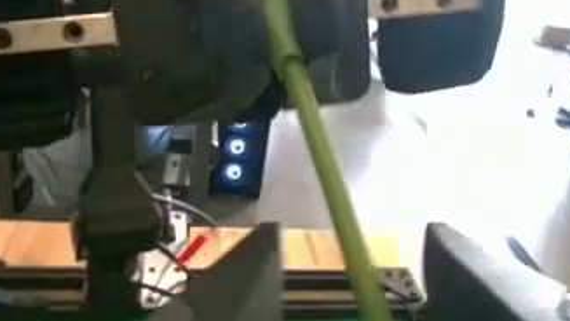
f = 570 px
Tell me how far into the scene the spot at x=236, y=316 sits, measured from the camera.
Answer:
6.9 centimeters.
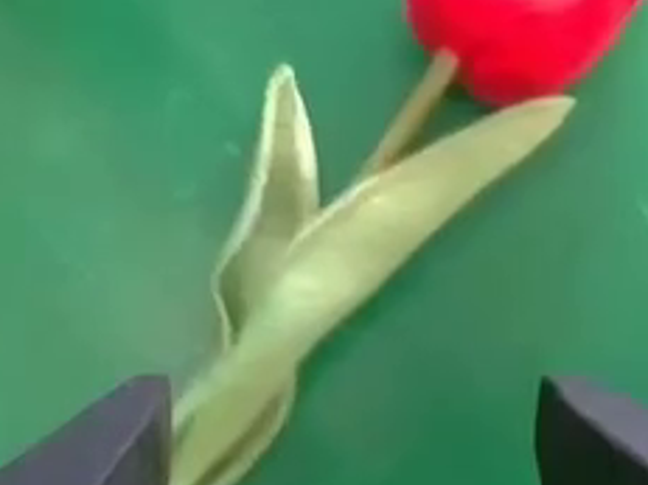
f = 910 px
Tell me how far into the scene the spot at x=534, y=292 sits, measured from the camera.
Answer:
16.3 centimeters.
